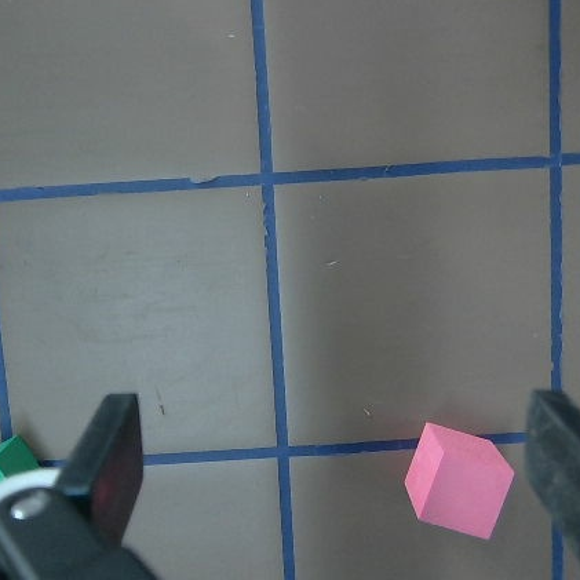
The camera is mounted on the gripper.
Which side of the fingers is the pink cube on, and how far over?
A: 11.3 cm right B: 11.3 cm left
A
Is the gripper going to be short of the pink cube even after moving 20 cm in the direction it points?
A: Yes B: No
A
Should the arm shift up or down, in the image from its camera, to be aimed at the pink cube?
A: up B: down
B
